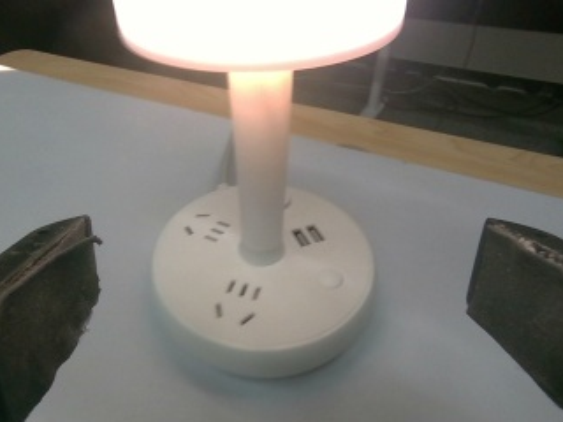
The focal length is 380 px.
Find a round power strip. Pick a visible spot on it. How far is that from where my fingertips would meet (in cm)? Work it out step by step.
Where the fingertips would meet: pixel (272, 233), depth ≈ 11.2 cm
Round power strip: pixel (270, 319), depth ≈ 16.9 cm
Forward = object depth − fingertip depth = 16.9 − 11.2 = 5.7 cm
Right of the fingertips ≈ 0.4 cm
Down from the fingertips ≈ 4.2 cm
Distance = √(forward² + right² + down²) = √(5.7² + 0.4² + 4.2²) = 7.1 cm
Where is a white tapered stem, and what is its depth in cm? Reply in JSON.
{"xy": [259, 88], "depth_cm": 13.1}
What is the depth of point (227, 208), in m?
0.225
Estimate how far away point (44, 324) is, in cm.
6.7
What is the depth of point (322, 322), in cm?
16.8
